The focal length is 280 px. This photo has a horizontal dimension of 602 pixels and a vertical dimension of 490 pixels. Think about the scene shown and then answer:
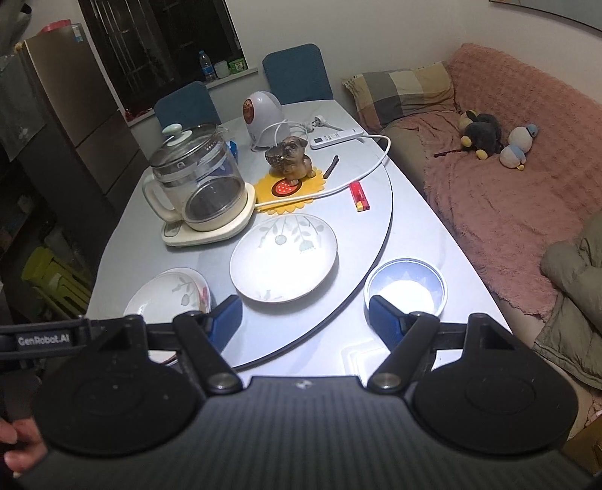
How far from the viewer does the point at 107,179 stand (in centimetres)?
131.3

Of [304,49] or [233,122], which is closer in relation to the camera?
[233,122]

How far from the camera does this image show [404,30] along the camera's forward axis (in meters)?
1.395

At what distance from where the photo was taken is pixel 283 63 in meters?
1.458

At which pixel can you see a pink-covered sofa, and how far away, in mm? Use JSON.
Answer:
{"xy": [508, 181], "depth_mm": 967}

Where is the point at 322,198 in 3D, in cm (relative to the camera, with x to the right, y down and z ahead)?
(3.7, -6.9, 57.8)

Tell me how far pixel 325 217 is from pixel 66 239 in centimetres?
235.1

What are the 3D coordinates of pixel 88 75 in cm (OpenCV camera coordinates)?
(-132.4, -95.3, 111.2)

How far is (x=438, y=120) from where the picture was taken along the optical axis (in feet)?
4.660

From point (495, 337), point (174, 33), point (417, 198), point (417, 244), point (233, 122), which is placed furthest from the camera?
point (174, 33)

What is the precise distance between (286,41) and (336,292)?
161.3 cm

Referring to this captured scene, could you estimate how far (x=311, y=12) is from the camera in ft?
4.274

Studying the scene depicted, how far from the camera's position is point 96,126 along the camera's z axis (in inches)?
48.06

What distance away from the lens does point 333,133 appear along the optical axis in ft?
2.389

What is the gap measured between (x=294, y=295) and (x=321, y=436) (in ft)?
1.268

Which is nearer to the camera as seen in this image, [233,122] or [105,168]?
[233,122]

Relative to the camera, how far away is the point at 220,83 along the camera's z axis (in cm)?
152.1

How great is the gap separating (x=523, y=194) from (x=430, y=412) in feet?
4.087
